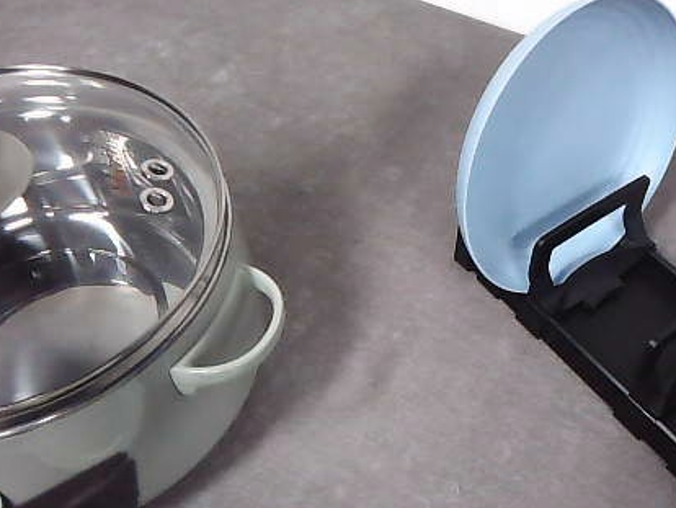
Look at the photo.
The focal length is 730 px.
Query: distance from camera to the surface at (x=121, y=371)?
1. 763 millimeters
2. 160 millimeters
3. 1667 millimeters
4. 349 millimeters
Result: 4
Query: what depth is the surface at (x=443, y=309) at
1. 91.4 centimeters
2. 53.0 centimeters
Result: 2
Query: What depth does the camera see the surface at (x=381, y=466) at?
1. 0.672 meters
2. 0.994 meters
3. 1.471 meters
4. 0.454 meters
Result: 4
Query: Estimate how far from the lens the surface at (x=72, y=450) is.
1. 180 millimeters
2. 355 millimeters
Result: 2
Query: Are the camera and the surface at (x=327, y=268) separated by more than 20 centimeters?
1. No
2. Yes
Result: 2
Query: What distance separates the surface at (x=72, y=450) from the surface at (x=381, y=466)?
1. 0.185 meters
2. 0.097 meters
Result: 1
